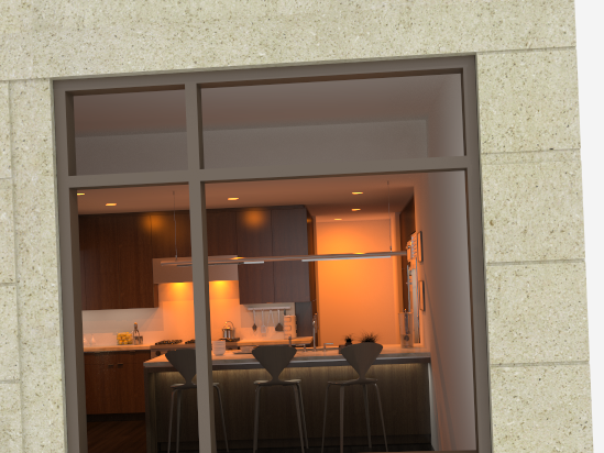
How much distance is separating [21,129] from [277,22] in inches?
60.1

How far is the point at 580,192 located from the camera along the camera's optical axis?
16.9ft

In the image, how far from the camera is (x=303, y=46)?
527 cm

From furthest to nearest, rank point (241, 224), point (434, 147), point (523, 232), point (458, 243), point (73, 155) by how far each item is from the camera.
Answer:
point (241, 224), point (434, 147), point (458, 243), point (73, 155), point (523, 232)

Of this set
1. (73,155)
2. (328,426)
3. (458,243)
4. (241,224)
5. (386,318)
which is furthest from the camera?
(386,318)

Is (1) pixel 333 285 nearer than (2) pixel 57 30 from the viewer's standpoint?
No

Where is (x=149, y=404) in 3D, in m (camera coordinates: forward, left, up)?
(9.19, 1.45, -1.69)

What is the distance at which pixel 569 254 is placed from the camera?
5.13 meters

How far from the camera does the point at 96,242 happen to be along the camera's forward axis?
1231 cm

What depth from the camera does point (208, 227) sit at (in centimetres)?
1225

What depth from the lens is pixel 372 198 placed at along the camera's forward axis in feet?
38.6

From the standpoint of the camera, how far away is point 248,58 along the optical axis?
208 inches

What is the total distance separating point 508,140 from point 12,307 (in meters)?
2.83

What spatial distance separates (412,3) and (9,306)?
2.72m

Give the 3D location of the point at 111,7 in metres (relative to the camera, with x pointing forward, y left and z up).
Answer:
(5.36, 1.04, 1.19)

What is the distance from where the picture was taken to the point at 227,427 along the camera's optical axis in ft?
30.9

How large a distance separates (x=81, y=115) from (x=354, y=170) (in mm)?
3224

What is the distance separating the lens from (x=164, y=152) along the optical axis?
28.7 feet

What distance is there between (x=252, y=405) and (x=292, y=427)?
441 mm

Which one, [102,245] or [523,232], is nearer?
[523,232]

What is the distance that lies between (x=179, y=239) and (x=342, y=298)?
174 inches

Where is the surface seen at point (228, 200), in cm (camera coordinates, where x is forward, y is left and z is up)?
(1125, 85, 30)

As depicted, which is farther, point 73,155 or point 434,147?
point 434,147
